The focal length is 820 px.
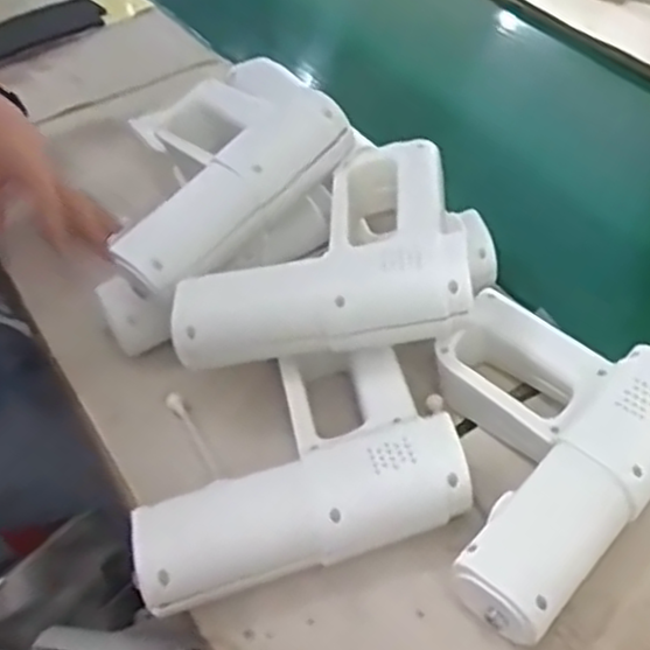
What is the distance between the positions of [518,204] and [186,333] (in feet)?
2.980

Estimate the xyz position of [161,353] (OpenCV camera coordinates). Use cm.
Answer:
(-13.0, 2.3, 67.8)

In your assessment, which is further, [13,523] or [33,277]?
[13,523]

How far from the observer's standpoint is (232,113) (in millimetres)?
803

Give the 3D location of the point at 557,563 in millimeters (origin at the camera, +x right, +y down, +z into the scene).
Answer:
(138, 141, 475)

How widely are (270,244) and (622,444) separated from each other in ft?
1.062

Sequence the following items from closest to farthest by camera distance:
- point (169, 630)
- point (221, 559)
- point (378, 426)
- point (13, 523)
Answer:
point (221, 559)
point (378, 426)
point (13, 523)
point (169, 630)

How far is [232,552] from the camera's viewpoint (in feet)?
1.627

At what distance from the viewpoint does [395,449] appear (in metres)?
0.519

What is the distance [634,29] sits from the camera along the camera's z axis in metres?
1.058

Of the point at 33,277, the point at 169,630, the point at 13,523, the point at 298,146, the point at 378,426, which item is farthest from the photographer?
the point at 169,630

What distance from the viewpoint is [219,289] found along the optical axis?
0.591 m

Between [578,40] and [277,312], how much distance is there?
2.297ft

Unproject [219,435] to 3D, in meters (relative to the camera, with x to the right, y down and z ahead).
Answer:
(-0.083, 0.089, 0.673)

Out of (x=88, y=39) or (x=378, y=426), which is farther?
(x=88, y=39)

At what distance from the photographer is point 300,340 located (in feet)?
1.910

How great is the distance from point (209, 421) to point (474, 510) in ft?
0.786

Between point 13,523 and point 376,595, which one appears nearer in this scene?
point 376,595

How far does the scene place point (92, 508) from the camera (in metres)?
0.962

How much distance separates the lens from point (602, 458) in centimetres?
49.8

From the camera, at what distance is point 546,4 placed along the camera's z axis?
1.124 m

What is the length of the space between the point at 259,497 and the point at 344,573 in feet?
0.265

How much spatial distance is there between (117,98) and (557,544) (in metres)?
0.795
